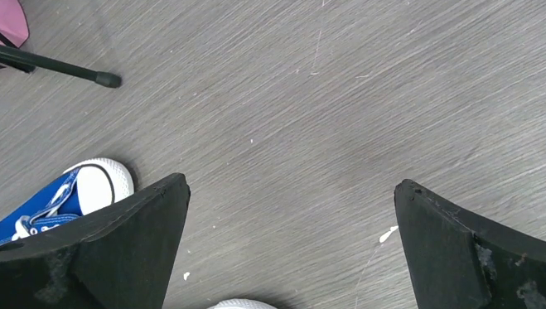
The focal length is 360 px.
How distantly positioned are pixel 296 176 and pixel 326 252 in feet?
0.26

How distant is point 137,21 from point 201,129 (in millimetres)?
170

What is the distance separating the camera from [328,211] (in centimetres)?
34.5

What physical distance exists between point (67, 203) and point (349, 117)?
33.9cm

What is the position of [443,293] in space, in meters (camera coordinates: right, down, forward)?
(0.048, 0.039, 0.098)

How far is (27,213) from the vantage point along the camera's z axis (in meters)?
0.46

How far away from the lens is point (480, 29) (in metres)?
0.29

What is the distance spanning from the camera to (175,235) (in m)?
0.14

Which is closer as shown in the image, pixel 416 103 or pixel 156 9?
pixel 416 103

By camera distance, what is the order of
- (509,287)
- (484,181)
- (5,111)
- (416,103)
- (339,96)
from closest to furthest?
(509,287), (484,181), (416,103), (339,96), (5,111)

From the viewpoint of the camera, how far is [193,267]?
409 millimetres

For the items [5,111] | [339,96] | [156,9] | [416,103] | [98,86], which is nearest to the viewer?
[416,103]

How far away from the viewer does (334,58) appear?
0.34m

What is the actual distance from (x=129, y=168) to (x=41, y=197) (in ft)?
0.37

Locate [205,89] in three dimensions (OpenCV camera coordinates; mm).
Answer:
(-75, -74, 406)

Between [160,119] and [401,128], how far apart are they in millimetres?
276

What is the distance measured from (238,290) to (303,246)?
0.09 m

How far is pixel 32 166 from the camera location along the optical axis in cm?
52.8

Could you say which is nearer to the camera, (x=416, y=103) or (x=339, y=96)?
(x=416, y=103)

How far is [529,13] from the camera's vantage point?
0.27 metres

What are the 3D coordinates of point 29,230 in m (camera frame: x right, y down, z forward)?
(-0.283, 0.088, 0.436)

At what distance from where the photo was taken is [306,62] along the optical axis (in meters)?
0.36

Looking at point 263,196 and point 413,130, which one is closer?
point 413,130
